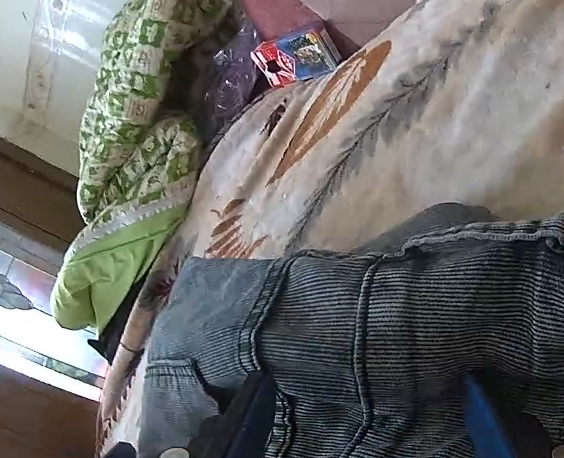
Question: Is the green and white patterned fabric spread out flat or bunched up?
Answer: It is bunched up in a heap.

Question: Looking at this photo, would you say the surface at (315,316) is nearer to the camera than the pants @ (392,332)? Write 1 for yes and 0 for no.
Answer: 0

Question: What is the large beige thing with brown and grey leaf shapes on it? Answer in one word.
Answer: Blanket

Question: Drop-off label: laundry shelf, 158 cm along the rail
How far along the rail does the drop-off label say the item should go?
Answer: 158 cm

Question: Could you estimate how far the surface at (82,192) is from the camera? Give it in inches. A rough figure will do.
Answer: The surface at (82,192) sits 23 inches from the camera.

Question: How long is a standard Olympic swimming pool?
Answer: A standard Olympic swimming pool is 50 metres long.

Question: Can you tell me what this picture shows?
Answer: A grey ribbed garment lies on a beige leaf-patterned blanket, with a bundle of green and white fabric and a small colourful box further back.

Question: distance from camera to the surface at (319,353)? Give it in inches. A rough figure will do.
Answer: The distance from the camera to the surface at (319,353) is 5 inches.

